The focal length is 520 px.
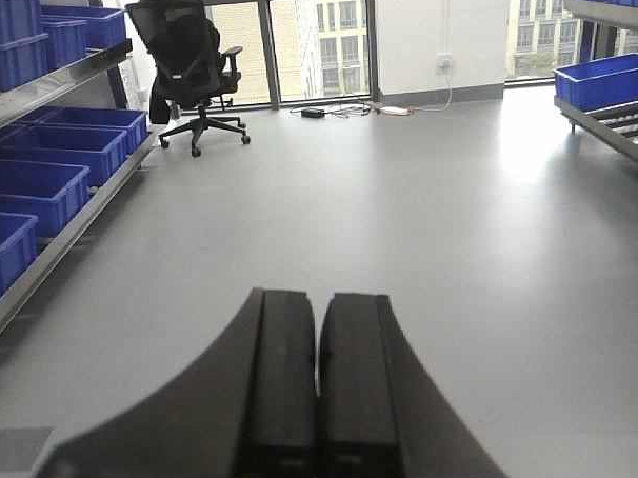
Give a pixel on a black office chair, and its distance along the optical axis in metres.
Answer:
[192, 68], 3.182 metres

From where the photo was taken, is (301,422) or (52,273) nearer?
(301,422)

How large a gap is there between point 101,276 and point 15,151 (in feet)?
2.486

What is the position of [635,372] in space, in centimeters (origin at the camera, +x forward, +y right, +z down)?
(140.1, 82.0, 34.4)

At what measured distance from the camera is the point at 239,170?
3053mm

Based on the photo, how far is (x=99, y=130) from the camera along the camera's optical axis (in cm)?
255.8

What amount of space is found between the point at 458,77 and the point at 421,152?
3.876 feet

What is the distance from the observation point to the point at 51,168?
2.091 metres

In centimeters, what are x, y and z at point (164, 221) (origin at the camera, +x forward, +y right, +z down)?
(250.3, -74.3, -8.4)

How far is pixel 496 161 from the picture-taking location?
9.213ft

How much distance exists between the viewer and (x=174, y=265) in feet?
6.910

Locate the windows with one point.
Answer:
[318,42]

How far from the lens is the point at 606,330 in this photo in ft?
5.101

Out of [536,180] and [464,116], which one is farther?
[464,116]

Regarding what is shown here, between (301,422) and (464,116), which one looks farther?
(464,116)

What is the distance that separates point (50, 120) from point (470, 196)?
2198 millimetres

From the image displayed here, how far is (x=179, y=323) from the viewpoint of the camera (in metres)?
1.750

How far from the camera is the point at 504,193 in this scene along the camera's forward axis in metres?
2.451

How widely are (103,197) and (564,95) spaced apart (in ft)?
8.259
